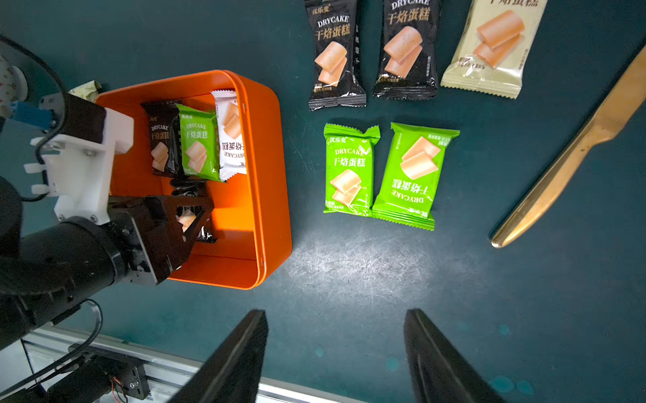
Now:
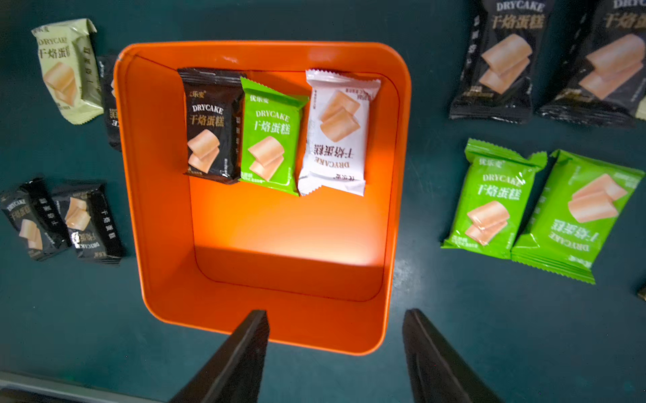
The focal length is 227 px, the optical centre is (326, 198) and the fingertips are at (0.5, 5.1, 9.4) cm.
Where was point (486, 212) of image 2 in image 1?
[343, 179]
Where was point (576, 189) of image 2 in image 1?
[404, 152]
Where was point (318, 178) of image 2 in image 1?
[230, 167]
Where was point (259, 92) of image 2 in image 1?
[186, 112]
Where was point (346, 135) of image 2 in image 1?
[240, 133]
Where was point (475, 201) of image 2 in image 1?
[334, 171]
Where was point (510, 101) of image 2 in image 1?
[346, 90]
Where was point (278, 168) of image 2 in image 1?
[204, 162]
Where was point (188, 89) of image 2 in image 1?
[148, 116]
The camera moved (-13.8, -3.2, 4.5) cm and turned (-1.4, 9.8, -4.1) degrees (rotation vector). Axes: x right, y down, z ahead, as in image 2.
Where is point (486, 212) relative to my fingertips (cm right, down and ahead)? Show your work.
In image 1: (343, 179)
Lens distortion: small
Corrected for the turn = (343, 179) rotated by (1.4, -9.8, 4.1) degrees = (306, 173)
Parallax in x = 306 - 486 = -180 px
Pixels from centre = 306 - 326 = -20 px
Depth = (focal length * move right - pixels from centre * move ahead) / parallax = (227 * (-13.8) - (-20) * 4.5) / (-180) = (-3132.6 - (-90)) / (-180) = -3042.6 / (-180) = 16.9 cm
Right of the camera = (x - centre x) * depth / focal length = (486 - 326) * 16.9 / 227 = 11.9 cm
Down from the camera = (y - centre y) * depth / focal length = (212 - 198) * 16.9 / 227 = 1.0 cm
From the fingertips = (right, down, depth) - fingertips = (11.9, 1.0, 16.9) - (0.5, 5.1, 9.4) = (11.4, -4.1, 7.5) cm
Between the fingers? no
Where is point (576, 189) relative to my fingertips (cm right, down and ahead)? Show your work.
In image 1: (404, 152)
Lens distortion: small
Corrected for the turn = (404, 152) rotated by (1.4, -9.8, 4.1) degrees = (366, 152)
Parallax in x = 366 - 576 = -210 px
Pixels from centre = 366 - 326 = 40 px
Depth = (focal length * move right - pixels from centre * move ahead) / parallax = (227 * (-13.8) - 40 * 4.5) / (-210) = (-3132.6 - 180) / (-210) = -3312.6 / (-210) = 15.8 cm
Right of the camera = (x - centre x) * depth / focal length = (576 - 326) * 15.8 / 227 = 17.4 cm
Down from the camera = (y - centre y) * depth / focal length = (189 - 198) * 15.8 / 227 = -0.6 cm
From the fingertips = (right, down, depth) - fingertips = (17.4, -0.6, 15.8) - (0.5, 5.1, 9.4) = (16.9, -5.7, 6.4) cm
Between the fingers? no
